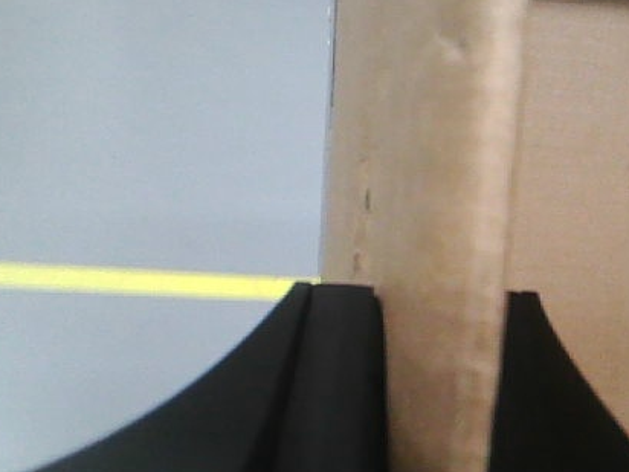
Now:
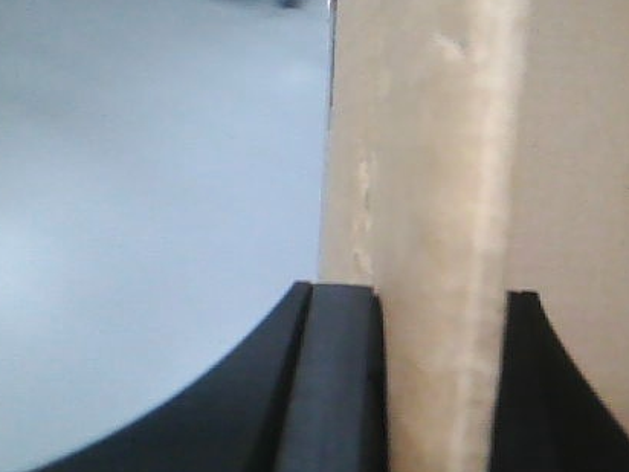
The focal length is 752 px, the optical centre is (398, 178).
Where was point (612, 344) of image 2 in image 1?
[616, 344]
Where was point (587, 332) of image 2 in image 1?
[589, 332]
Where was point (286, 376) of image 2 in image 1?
on the gripper
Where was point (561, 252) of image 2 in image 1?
[563, 252]
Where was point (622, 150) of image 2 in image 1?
[624, 149]
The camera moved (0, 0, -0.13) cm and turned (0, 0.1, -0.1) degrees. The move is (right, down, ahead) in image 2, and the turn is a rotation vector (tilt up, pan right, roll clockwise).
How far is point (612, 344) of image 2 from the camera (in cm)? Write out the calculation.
Same point in image 1: (616, 344)
Lens distortion: small
With the camera's turn undone = (616, 344) rotated by (0, -0.1, 0.1) degrees = (614, 344)
Shift in x = 614 − 612 = 2 px, too small to triangulate
Depth ≈ 34.8 cm
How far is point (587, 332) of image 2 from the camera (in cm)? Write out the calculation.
Same point in image 1: (589, 332)
Lens distortion: small
With the camera's turn undone = (589, 332) rotated by (0, -0.1, 0.1) degrees = (587, 332)
Shift in x = 587 − 587 = 0 px, too small to triangulate
Depth ≈ 34.8 cm
